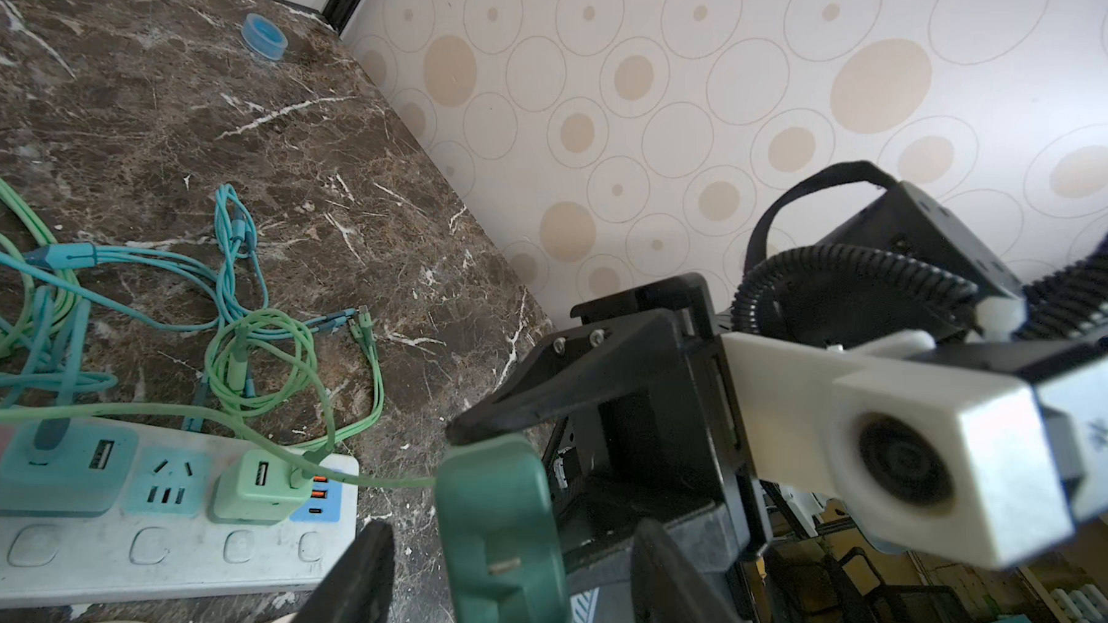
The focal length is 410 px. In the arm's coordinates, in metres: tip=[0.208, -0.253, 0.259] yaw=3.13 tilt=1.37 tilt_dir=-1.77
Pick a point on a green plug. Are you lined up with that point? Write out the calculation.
Green plug: at (499, 531)
Going straight down, the gripper lands at: (507, 545)
Offset right in the image ~ -0.005 m
Offset up in the image ~ 0.001 m
Image right, in the arm's axes = (cos(yaw), sin(yaw)) = (cos(3.13), sin(3.13)) = (-1.000, 0.012)
Image up, in the arm's axes = (-sin(yaw), cos(yaw)) = (-0.012, -1.000)
Move = offset right * image right + offset up * image up = -0.005 * (-1.000, 0.012) + 0.001 * (-0.012, -1.000) = (0.005, -0.001) m
Goal = tip + move = (0.208, -0.253) + (0.005, -0.001) = (0.213, -0.254) m
Distance to move = sqrt(0.005**2 + (-0.001)**2) = 0.005 m
Lined up (within 0.02 m)? 0.005 < 0.02, so yes
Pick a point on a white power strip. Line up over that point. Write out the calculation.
White power strip: at (118, 569)
Going straight down, the gripper lands at: (507, 545)
Offset right in the image ~ -0.052 m
Offset up in the image ~ 0.033 m (measured in the arm's xy plane; from this camera angle, the point appears below the landing spot)
Image right, in the arm's axes = (cos(yaw), sin(yaw)) = (cos(3.13), sin(3.13)) = (-1.000, 0.012)
Image up, in the arm's axes = (-sin(yaw), cos(yaw)) = (-0.012, -1.000)
Move = offset right * image right + offset up * image up = -0.052 * (-1.000, 0.012) + 0.033 * (-0.012, -1.000) = (0.052, -0.034) m
Goal = tip + move = (0.208, -0.253) + (0.052, -0.034) = (0.260, -0.287) m
Distance to move = sqrt(0.052**2 + (-0.034)**2) = 0.062 m
Already lined up (within 0.02 m)? 0.062 >= 0.02, so no
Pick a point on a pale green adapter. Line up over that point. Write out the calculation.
Pale green adapter: at (258, 490)
Going straight down, the gripper lands at: (507, 545)
Offset right in the image ~ -0.017 m
Offset up in the image ~ 0.066 m
Image right, in the arm's axes = (cos(yaw), sin(yaw)) = (cos(3.13), sin(3.13)) = (-1.000, 0.012)
Image up, in the arm's axes = (-sin(yaw), cos(yaw)) = (-0.012, -1.000)
Move = offset right * image right + offset up * image up = -0.017 * (-1.000, 0.012) + 0.066 * (-0.012, -1.000) = (0.016, -0.066) m
Goal = tip + move = (0.208, -0.253) + (0.016, -0.066) = (0.224, -0.319) m
Distance to move = sqrt(0.016**2 + (-0.066)**2) = 0.068 m
Already lined up (within 0.02 m)? 0.068 >= 0.02, so no
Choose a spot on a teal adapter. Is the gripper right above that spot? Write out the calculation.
Teal adapter: at (53, 468)
Going straight down, the gripper lands at: (507, 545)
Offset right in the image ~ -0.094 m
Offset up in the image ~ 0.050 m
Image right, in the arm's axes = (cos(yaw), sin(yaw)) = (cos(3.13), sin(3.13)) = (-1.000, 0.012)
Image up, in the arm's axes = (-sin(yaw), cos(yaw)) = (-0.012, -1.000)
Move = offset right * image right + offset up * image up = -0.094 * (-1.000, 0.012) + 0.050 * (-0.012, -1.000) = (0.093, -0.051) m
Goal = tip + move = (0.208, -0.253) + (0.093, -0.051) = (0.301, -0.304) m
Distance to move = sqrt(0.093**2 + (-0.051)**2) = 0.106 m
Lined up (within 0.02 m)? 0.106 >= 0.02, so no
